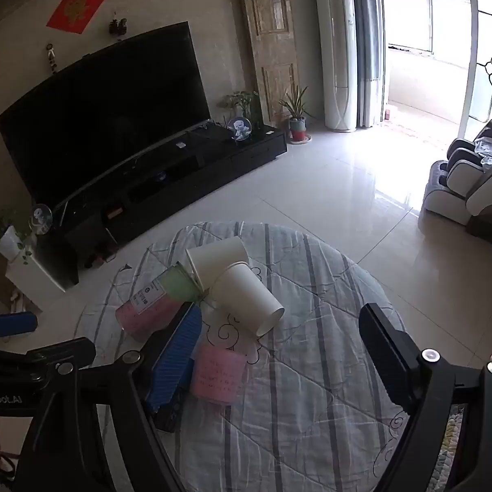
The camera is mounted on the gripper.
the pink cup at (218, 367) distance from lens - 26.3cm
the white paper cup at (239, 290) depth - 32.7cm
the white paper cup at (239, 290) maximum length - 10.5cm
